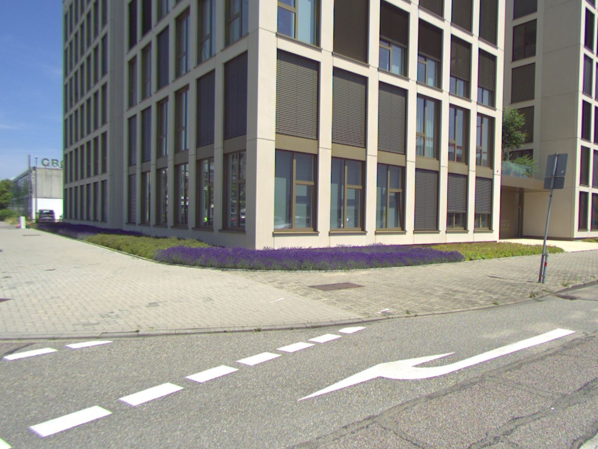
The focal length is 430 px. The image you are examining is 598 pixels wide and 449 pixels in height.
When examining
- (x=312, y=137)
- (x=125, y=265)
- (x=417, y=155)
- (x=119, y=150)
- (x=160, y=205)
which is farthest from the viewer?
(x=119, y=150)

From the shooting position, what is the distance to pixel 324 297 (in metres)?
8.70

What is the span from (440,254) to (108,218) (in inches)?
996

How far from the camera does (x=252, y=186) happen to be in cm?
1561

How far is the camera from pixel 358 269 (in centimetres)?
1287

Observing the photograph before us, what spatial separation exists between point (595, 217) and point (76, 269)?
127ft

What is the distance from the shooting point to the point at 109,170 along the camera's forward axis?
32114mm

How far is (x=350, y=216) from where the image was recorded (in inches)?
745

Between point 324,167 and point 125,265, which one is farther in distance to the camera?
point 324,167

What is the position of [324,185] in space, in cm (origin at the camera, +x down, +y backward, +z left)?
(-148, -1730, -103)

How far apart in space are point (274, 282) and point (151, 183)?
1649 cm

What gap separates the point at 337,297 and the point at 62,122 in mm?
47872

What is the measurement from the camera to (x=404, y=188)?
2045 centimetres

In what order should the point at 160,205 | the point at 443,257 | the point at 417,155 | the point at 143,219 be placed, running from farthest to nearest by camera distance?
the point at 143,219
the point at 160,205
the point at 417,155
the point at 443,257

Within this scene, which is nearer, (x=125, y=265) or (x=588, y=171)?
(x=125, y=265)

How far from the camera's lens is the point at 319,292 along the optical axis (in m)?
9.24

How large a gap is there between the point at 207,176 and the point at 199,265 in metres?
7.38

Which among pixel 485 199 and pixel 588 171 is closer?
pixel 485 199

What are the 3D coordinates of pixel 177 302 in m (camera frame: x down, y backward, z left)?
(1.39, -8.20, 2.25)

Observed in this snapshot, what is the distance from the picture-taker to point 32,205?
206 ft

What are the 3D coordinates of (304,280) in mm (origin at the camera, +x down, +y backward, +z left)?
(1323, -10695, -151)

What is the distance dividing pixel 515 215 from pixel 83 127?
3752cm

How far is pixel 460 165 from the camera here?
75.5 feet
